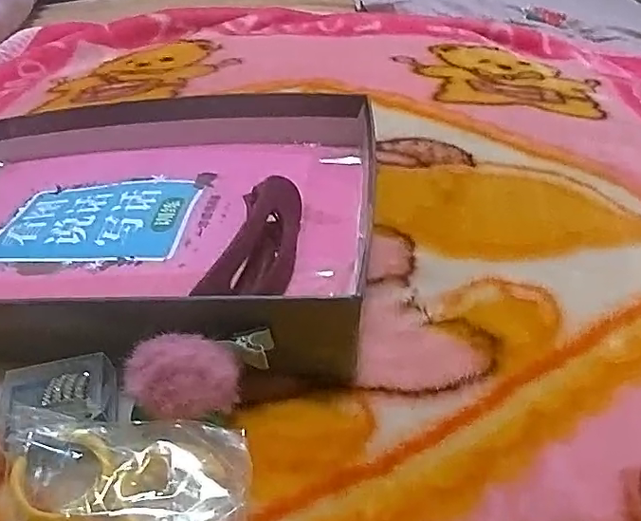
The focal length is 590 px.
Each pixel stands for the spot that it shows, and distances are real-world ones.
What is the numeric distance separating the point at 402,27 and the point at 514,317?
51.6 centimetres

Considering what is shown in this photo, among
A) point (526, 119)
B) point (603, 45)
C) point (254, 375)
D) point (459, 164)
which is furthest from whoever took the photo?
point (603, 45)

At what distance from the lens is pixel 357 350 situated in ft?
0.713

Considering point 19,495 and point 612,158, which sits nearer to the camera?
point 19,495

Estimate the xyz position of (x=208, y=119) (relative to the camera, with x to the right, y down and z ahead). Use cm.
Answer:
(-7.7, -10.2, 40.1)

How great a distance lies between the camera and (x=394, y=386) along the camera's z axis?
0.732 feet

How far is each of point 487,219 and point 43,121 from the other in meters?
0.326

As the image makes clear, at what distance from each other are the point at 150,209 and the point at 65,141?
0.143 m

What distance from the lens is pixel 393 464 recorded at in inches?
7.52

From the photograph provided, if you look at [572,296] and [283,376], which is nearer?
[283,376]

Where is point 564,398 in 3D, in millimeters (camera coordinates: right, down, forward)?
(99, 51, 215)

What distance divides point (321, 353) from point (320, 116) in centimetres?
22.3

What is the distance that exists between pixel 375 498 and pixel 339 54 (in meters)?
0.509

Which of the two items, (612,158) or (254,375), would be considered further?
(612,158)

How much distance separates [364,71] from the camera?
547mm

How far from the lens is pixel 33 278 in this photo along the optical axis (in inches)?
11.16

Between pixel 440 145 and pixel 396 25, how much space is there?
0.333 meters

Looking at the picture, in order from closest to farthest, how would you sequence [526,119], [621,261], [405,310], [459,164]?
[405,310] < [621,261] < [459,164] < [526,119]

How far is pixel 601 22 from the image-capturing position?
0.793 meters

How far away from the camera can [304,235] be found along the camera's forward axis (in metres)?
0.300

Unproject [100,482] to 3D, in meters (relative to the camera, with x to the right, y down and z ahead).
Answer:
(-0.069, 0.067, 0.161)

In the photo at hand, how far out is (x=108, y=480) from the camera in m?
0.162

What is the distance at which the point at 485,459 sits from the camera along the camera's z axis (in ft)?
0.629
